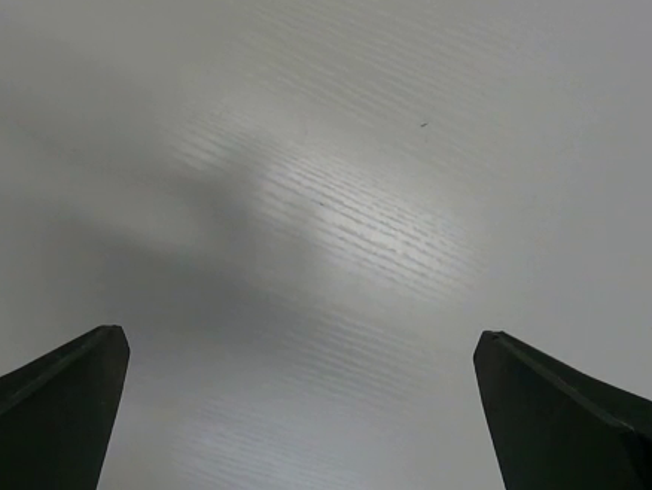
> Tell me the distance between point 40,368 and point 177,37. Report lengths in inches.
About 7.8 inches.
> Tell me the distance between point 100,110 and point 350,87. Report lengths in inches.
About 4.6 inches.
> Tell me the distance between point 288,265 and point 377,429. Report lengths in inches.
About 3.9 inches.
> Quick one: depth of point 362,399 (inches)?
About 11.8 inches.
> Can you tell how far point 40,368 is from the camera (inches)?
About 4.3 inches.
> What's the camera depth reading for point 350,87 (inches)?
About 11.1 inches.
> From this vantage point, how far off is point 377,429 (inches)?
About 12.0 inches.
